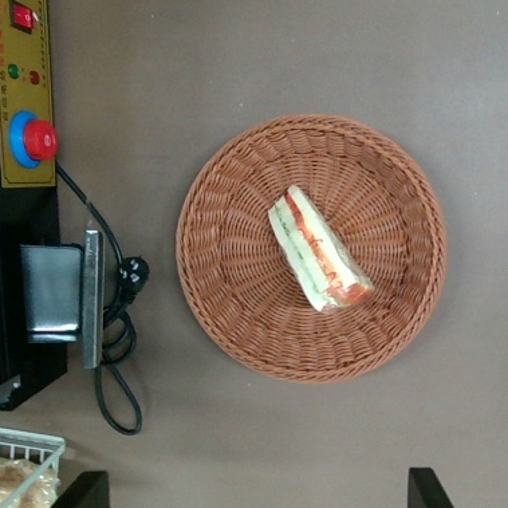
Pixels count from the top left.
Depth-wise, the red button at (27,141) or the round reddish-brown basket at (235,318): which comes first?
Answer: The red button sits closer.
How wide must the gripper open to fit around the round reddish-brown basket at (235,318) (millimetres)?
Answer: Around 290 millimetres across.
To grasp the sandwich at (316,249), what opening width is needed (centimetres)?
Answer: It's about 5.7 centimetres across.
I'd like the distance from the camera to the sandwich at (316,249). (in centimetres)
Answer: It's 53.9 centimetres away.
